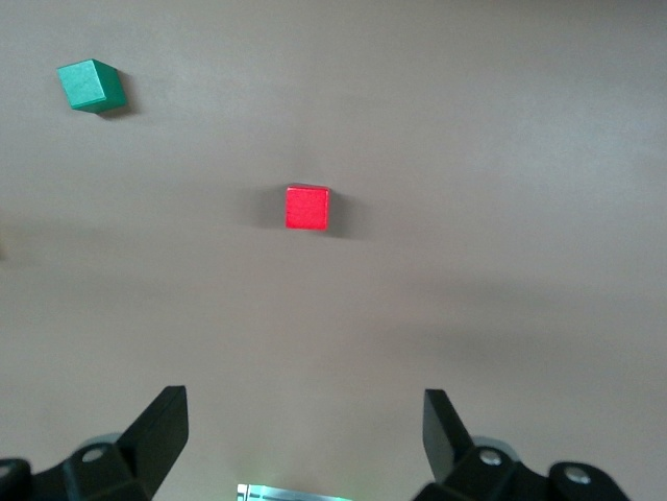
by how far is the red block located at (306, 203) above or below the gripper axis in the wrist cam image
1. 8.1 cm down
2. 8.1 cm up
Answer: 2
Find the depth of the red block located at (306, 203).
1. 105.0 cm
2. 216.9 cm
3. 50.8 cm
Answer: 3
Sideways adjustment for the red block located at (306, 203)?
1. 2.3 cm to the right
2. 2.3 cm to the left
Answer: 2
